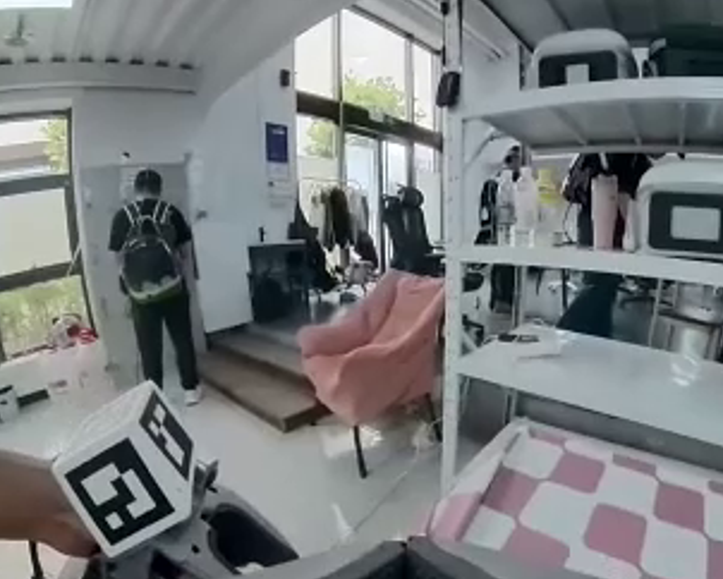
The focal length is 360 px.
Does the gap between the lens and the point at (226, 197) exceed 2 m? yep
From where this photo was taken, how far away is the point at (310, 70)? 4.81 m
Let me know the depth of the point at (290, 151). 4.51 m
